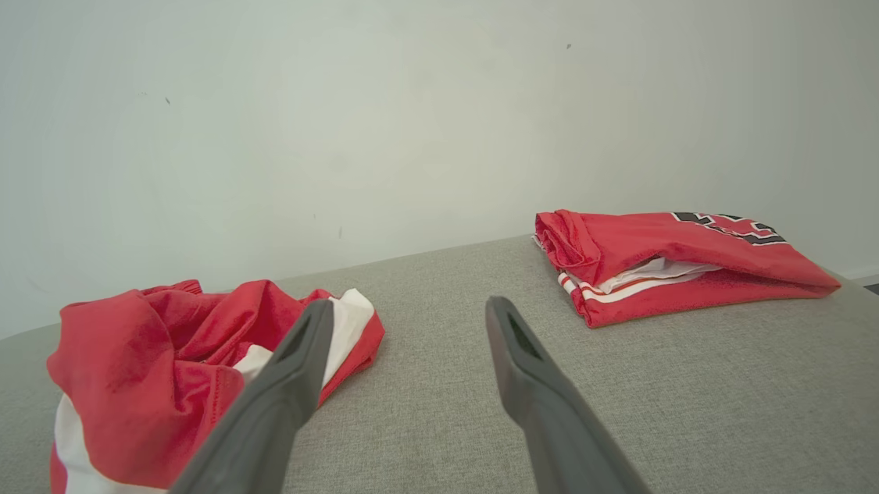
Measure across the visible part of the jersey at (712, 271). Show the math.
True span ≈ 20.3 cm
Edge pixels: (554, 267), (828, 274)
Span in the image = √((828 - 554)² + (274 - 267)²) = 274 px
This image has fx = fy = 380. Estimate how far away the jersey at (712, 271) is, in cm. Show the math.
Distance = focal length × true span / span in the image = 380 × 20.3 / 274 = 28.2 cm
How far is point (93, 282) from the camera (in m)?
0.672
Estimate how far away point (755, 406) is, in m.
0.208
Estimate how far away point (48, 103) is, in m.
0.541
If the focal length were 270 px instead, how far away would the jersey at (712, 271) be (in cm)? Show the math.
Distance = focal length × true span / span in the image = 270 × 20.3 / 274 = 20.0 cm
